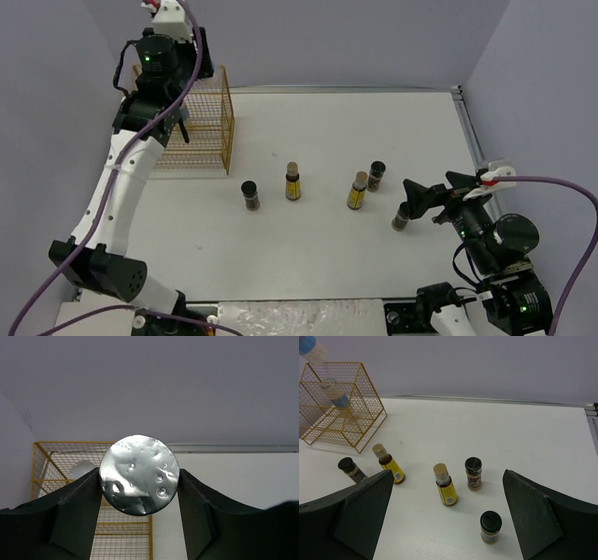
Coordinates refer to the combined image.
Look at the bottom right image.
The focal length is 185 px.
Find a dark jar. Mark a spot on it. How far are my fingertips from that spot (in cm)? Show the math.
Where the fingertips would meet: pixel (446, 473), depth: about 14.9 cm
Dark jar: pixel (490, 526), depth: about 34.2 cm
Ahead = object depth - fingertip depth = 34.2 - 14.9 = 19.3 cm
Right of the fingertips: about 8.2 cm
Down from the fingertips: about 12.7 cm
Total distance = sqrt(ahead^2 + right^2 + down^2) = sqrt(19.3^2 + 8.2^2 + 12.7^2) = 24.5 cm
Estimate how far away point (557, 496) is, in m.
0.087
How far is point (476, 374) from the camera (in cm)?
70.5
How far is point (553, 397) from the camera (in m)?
0.693
